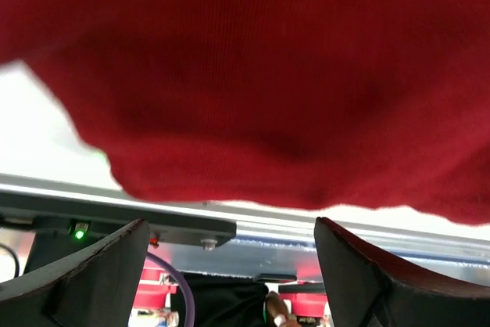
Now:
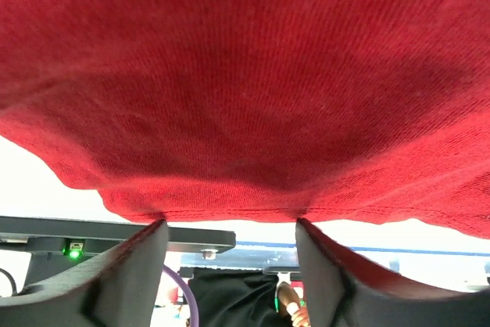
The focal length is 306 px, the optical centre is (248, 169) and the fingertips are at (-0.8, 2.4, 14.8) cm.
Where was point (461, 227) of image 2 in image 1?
[451, 213]
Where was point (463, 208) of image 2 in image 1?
[457, 189]
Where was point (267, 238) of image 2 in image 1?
[265, 232]
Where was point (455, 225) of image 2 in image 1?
[445, 211]
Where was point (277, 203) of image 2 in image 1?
[283, 180]
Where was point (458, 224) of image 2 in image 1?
[449, 210]
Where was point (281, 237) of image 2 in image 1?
[279, 231]
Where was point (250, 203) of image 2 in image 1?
[258, 177]
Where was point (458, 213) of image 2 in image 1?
[451, 196]
